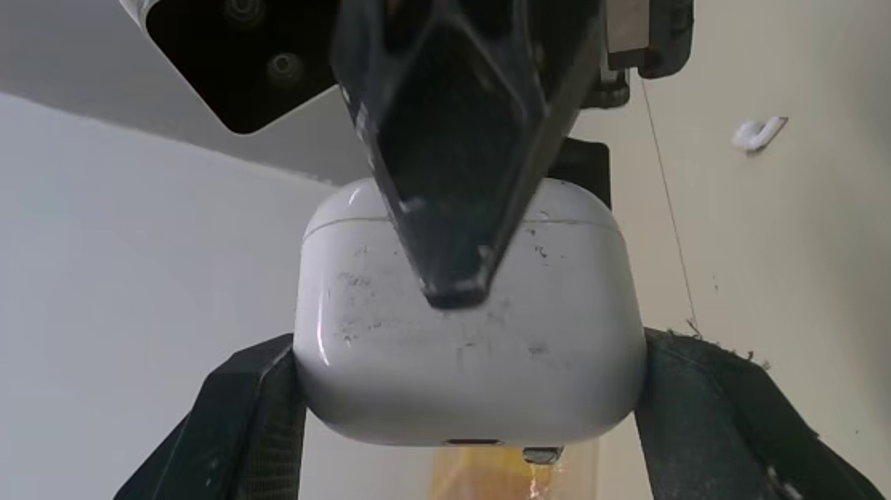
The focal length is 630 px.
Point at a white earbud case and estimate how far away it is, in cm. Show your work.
Position in the image: (370, 346)
Opposite edges: (295, 313), (638, 313)
Span in the image = 638 - 295 = 343 px
Real span ≈ 5.2 cm
Distance = focal length * real span / span in the image = 630 * 5.2 / 343 = 9.6 cm
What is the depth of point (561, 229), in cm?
9.6
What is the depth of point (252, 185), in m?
0.889
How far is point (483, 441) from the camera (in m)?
0.093
